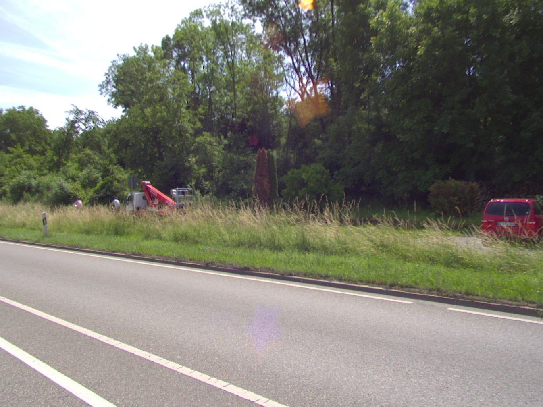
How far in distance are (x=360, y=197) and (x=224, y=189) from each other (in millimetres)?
12571

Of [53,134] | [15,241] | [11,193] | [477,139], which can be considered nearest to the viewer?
[15,241]

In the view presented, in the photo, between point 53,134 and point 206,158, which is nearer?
point 206,158

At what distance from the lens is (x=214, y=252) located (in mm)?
9800

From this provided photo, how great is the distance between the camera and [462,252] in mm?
8137

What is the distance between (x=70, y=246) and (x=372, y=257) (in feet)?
31.6

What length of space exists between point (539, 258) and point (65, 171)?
6030 centimetres

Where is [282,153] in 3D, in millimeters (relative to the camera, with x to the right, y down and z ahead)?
(1189, -5431, 44896)

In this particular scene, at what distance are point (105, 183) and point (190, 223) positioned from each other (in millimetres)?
27395

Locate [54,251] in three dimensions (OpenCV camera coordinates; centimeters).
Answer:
(-707, 151, 1257)

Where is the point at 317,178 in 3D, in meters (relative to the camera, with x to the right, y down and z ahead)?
(2.77, -1.48, 25.07)

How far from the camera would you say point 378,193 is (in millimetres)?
32408

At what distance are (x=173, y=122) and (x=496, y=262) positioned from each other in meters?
35.6

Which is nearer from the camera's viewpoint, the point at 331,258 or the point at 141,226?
the point at 331,258

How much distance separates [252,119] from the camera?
51823 millimetres

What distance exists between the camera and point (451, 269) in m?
7.33

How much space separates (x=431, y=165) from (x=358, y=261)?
22.8 m

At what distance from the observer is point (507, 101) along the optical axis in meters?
24.3

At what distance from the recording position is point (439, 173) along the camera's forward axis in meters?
27.4

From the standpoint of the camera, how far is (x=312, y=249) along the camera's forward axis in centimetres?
992

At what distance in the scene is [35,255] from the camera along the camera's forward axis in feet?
37.7

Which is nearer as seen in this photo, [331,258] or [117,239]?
[331,258]

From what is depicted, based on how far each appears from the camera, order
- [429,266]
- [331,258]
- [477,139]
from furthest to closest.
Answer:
[477,139] → [331,258] → [429,266]
